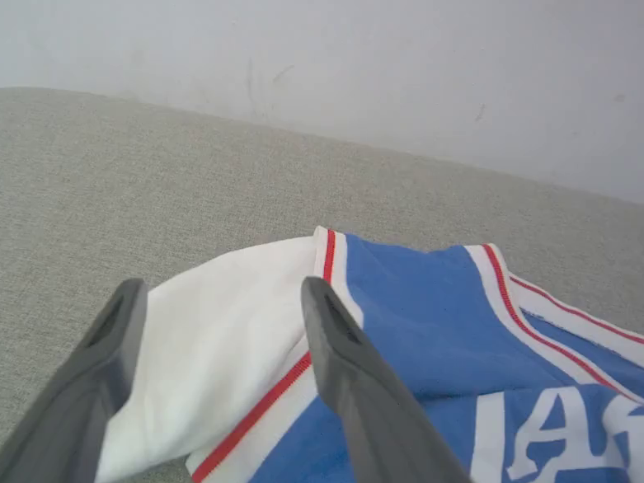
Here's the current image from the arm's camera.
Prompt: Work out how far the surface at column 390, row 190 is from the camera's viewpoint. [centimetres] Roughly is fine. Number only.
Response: 30

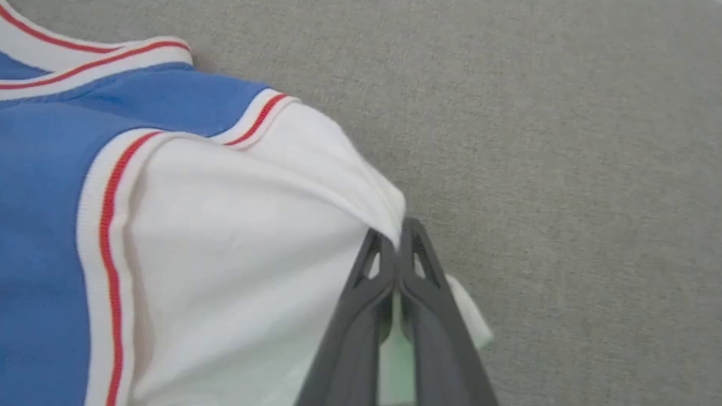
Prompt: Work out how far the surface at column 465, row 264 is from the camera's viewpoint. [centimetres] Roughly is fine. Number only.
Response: 18

